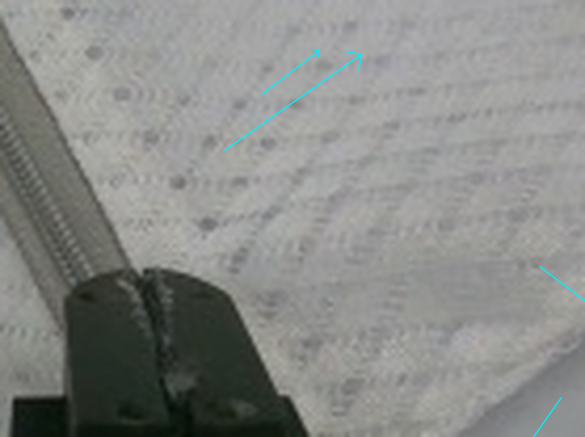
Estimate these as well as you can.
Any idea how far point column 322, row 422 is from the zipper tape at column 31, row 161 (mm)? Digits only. 45
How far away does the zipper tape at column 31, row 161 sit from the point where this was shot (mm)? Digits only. 106
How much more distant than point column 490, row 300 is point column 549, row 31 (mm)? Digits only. 23
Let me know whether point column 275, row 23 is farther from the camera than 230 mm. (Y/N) N
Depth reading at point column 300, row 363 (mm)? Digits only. 101
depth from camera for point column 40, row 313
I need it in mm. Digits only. 97
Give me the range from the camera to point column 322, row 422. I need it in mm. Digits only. 95
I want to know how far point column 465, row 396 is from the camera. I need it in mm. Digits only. 109
